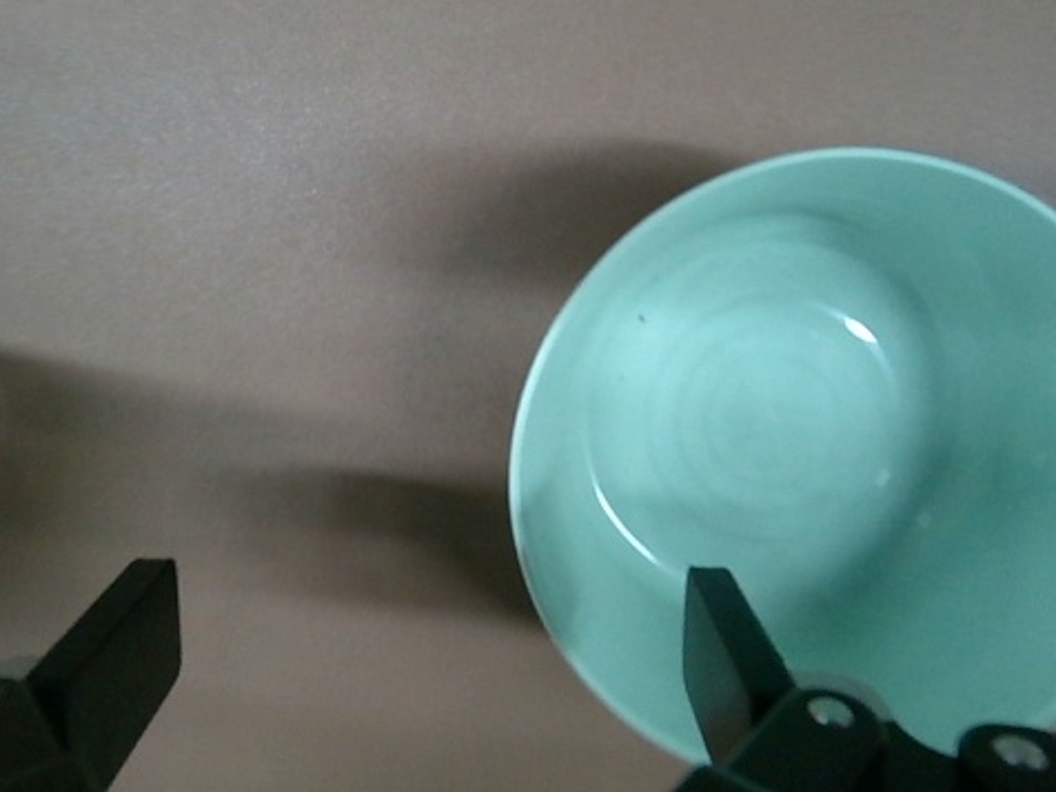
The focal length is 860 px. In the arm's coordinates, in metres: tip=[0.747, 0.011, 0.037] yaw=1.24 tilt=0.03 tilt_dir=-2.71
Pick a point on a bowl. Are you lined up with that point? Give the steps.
Bowl: pixel (853, 380)
Spot straight below the gripper: (449, 539)
Error right in the image ≈ 0.094 m
Error up in the image ≈ 0.038 m
Image right, in the arm's axes = (cos(yaw), sin(yaw)) = (cos(1.24), sin(1.24)) = (0.325, 0.946)
Image up, in the arm's axes = (-sin(yaw), cos(yaw)) = (-0.946, 0.325)
Move = error right × image right + error up × image up = 0.094 × (0.325, 0.946) + 0.038 × (-0.946, 0.325) = (-0.005, 0.101) m
Goal = tip + move = (0.747, 0.011) + (-0.005, 0.101) = (0.742, 0.112) m
Distance to move = √((-0.005)² + 0.101²) = 0.101 m
Lined up (within 0.02 m)? 0.101 ≥ 0.02, so no
